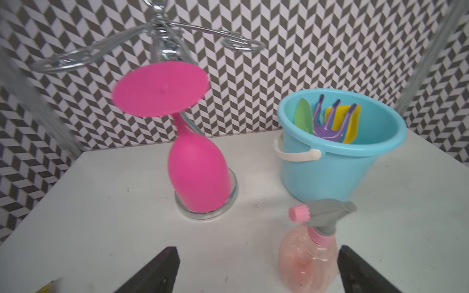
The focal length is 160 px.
Is the bright pink cup at (197, 172) positioned to the left or right of the gripper in this frame?
left
What move do the gripper fingers need, in their own frame, to reach the bottle at (307, 256) in metres?
right by 0.079, down by 0.113, forward by 0.067
Still short of the bright pink cup at (197, 172) after the jaws advance 0.09 meters straight ahead? Reply YES or NO.
YES
